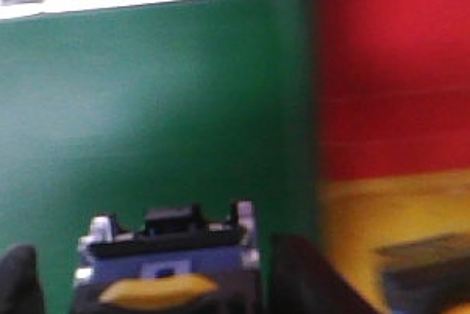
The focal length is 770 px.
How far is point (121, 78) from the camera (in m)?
0.224
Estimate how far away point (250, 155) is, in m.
0.225
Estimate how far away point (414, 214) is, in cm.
29.0
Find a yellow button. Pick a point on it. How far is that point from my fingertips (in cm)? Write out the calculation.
Where the fingertips would meet: pixel (169, 303), depth ≈ 11.7 cm
Yellow button: pixel (170, 291), depth ≈ 10.1 cm
Forward = object depth − fingertip depth = 10.1 − 11.7 = -1.6 cm
Right of the fingertips ≈ 0.0 cm
Down from the fingertips ≈ -0.6 cm
Straight-line distance = √(forward² + right² + down²) = √((-1.6)² + 0.0² + (-0.6)²) = 1.7 cm
